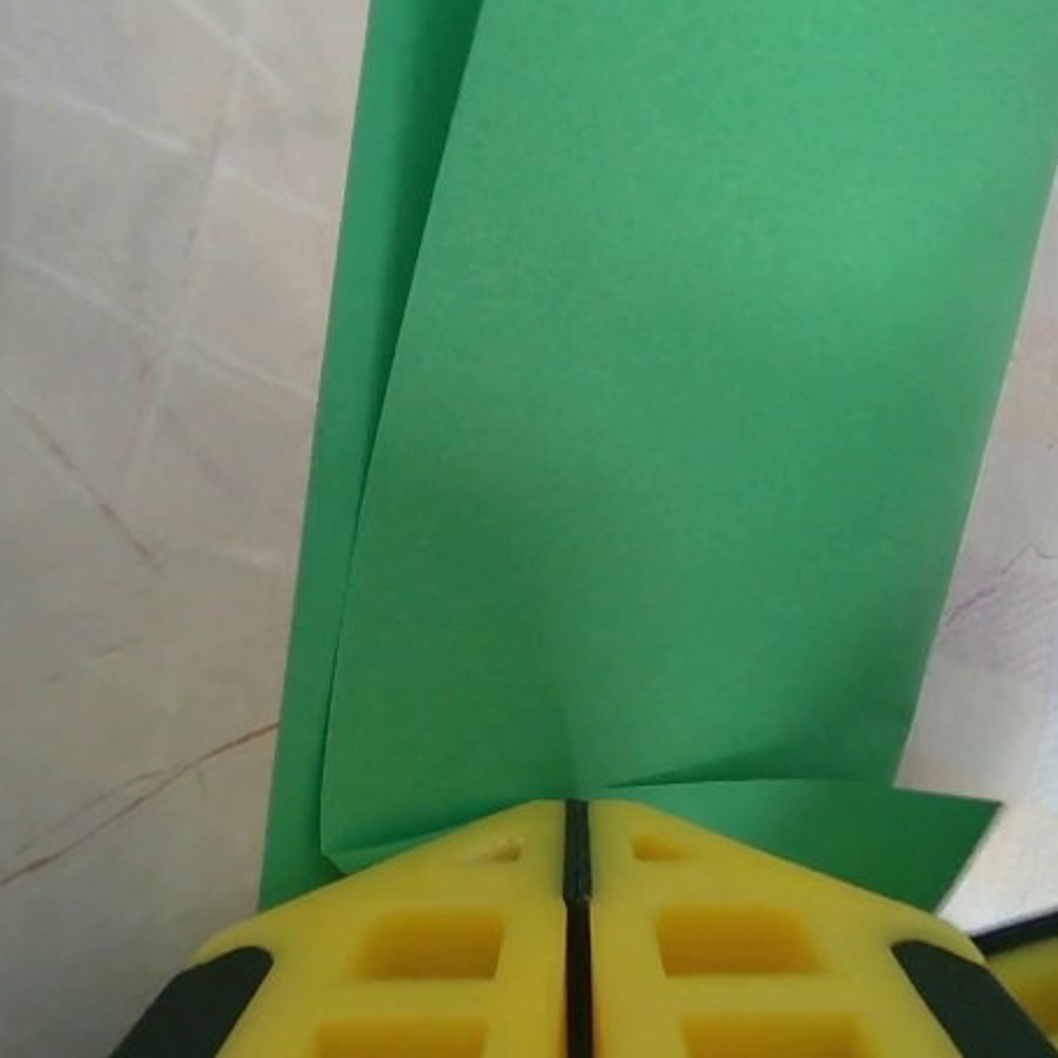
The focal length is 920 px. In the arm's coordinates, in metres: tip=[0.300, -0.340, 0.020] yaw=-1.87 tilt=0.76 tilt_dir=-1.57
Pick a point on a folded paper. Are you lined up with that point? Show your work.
Folded paper: at (721, 408)
Where the gripper would land if lowered straight down: (561, 839)
Gap right in the picture ≈ 0.020 m
Gap up in the picture ≈ 0.043 m
Picture right, in the arm's axes = (cos(yaw), sin(yaw)) = (cos(-1.87), sin(-1.87)) = (-0.295, -0.956)
Picture up, in the arm's axes = (-sin(yaw), cos(yaw)) = (0.956, -0.295)
Move = gap right · picture right + gap up · picture up = 0.020 · (-0.295, -0.956) + 0.043 · (0.956, -0.295) = (0.035, -0.032) m
New position = tip + move = (0.300, -0.340) + (0.035, -0.032) = (0.335, -0.372) m
Length of the move = √(0.035² + (-0.032)²) = 0.047 m
Lined up (within 0.02 m)? 0.047 ≥ 0.02, so no
